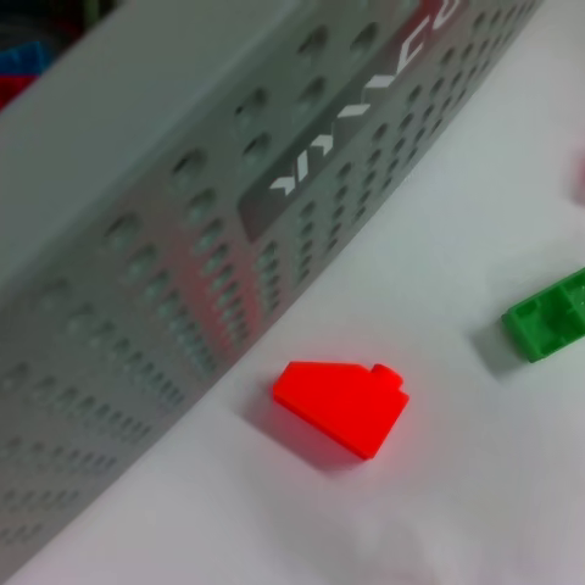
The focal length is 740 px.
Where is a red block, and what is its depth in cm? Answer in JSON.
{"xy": [352, 402], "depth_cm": 19.3}
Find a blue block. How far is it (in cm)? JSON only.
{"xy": [27, 60], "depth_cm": 22.0}
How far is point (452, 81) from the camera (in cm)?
16.5
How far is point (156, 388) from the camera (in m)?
0.146
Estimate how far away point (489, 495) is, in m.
0.201
